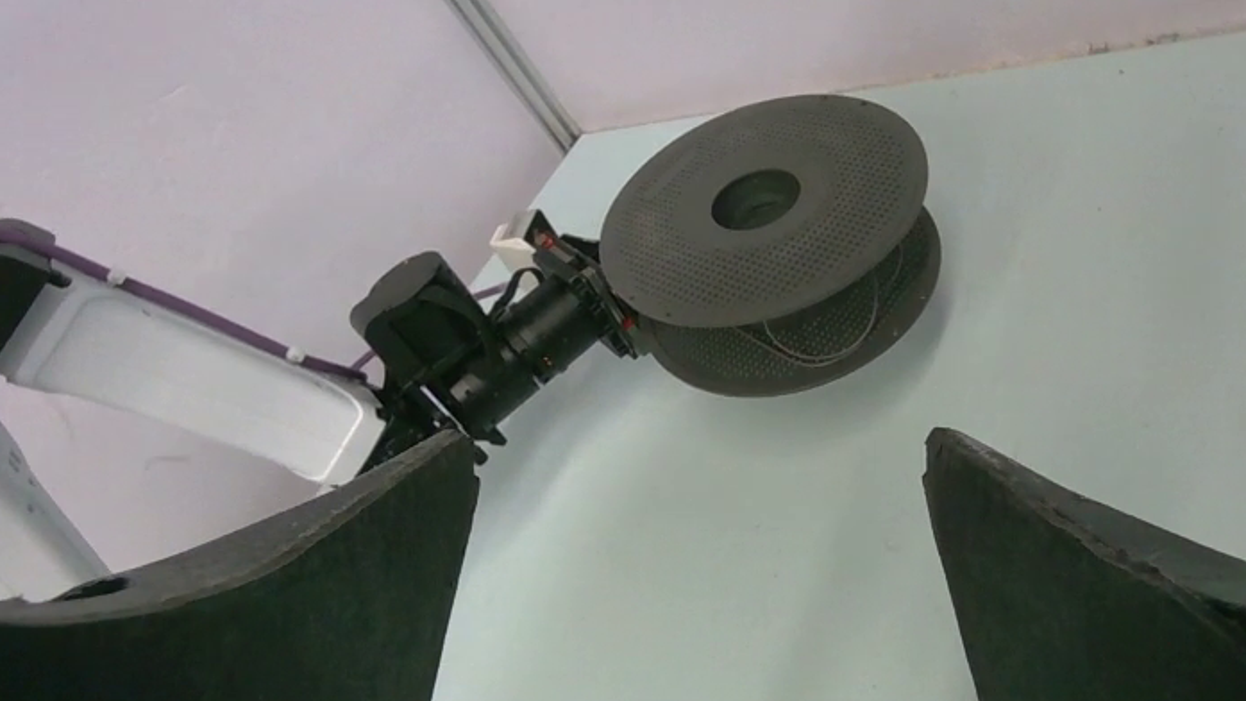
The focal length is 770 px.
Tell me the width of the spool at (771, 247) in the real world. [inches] 6.7 inches
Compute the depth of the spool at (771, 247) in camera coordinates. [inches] 16.6 inches
